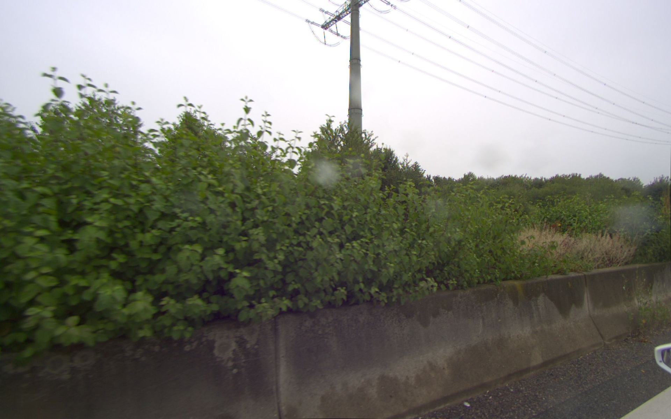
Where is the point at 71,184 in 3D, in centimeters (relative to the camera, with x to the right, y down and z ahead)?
(-153, -15, 197)

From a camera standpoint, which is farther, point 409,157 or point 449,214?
point 409,157

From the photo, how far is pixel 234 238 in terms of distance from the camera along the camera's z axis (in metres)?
2.29

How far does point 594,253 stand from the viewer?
5.14 m

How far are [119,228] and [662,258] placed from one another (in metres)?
7.48

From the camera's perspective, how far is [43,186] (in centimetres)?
198

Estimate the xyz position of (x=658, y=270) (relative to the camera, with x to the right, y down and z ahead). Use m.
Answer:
(5.10, 0.89, 5.48)

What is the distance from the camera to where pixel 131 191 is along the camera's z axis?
81.7 inches

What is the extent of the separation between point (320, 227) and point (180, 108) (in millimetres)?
1256

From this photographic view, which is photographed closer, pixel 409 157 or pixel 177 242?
pixel 177 242

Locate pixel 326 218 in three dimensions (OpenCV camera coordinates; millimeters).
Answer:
(-82, 42, 2559)

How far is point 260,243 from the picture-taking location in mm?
2213

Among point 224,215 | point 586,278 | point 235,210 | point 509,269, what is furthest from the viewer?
point 586,278

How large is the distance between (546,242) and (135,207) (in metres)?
4.12

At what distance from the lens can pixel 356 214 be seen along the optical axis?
2.85m

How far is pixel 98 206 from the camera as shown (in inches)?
68.1

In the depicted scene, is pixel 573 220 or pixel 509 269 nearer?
pixel 509 269

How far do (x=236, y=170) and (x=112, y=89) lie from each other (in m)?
0.84

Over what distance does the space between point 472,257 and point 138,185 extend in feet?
9.90

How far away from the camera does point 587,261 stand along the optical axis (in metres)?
5.47

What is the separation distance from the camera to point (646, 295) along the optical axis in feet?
16.7

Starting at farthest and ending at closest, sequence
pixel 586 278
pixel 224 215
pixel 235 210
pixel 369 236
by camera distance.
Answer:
pixel 586 278 → pixel 369 236 → pixel 235 210 → pixel 224 215

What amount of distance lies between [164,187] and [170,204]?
0.38m
